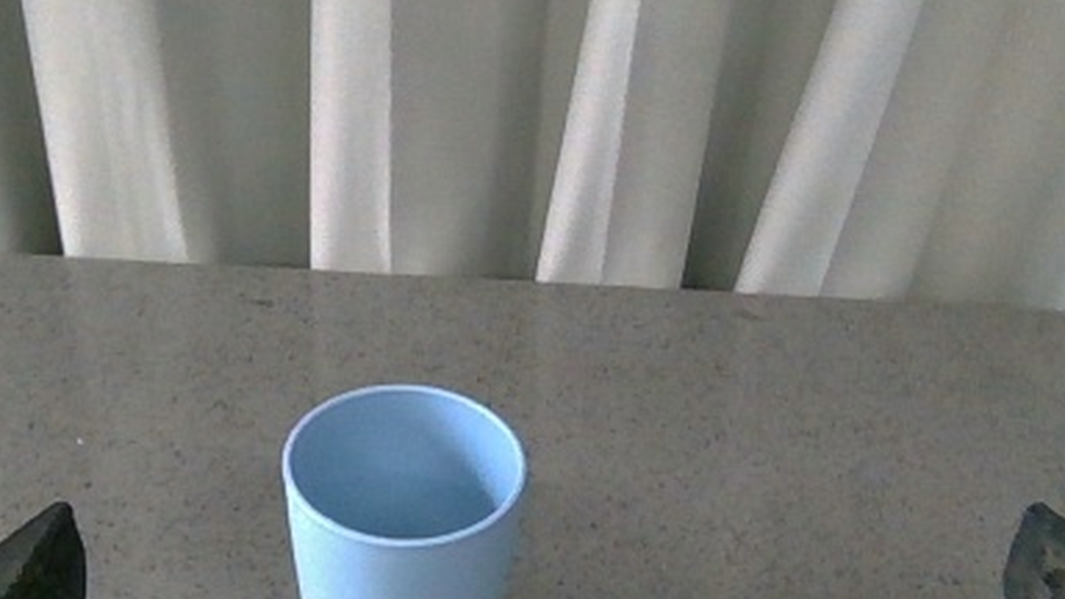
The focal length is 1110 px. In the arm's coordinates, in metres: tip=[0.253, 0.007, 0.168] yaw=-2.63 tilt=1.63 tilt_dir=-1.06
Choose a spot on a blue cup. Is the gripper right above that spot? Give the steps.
Blue cup: at (406, 553)
Spot straight below the gripper: below the image
Error right in the image ≈ -0.011 m
Error up in the image ≈ 0.179 m
Image right, in the arm's axes = (cos(yaw), sin(yaw)) = (cos(-2.63), sin(-2.63)) = (-0.872, -0.490)
Image up, in the arm's axes = (-sin(yaw), cos(yaw)) = (0.490, -0.872)
Move = error right × image right + error up × image up = -0.011 × (-0.872, -0.490) + 0.179 × (0.490, -0.872) = (0.097, -0.151) m
Target = tip + move = (0.253, 0.007) + (0.097, -0.151) = (0.350, -0.144) m
Length of the move = √(0.097² + (-0.151)²) = 0.179 m
Lined up (within 0.02 m)? 0.179 ≥ 0.02, so no
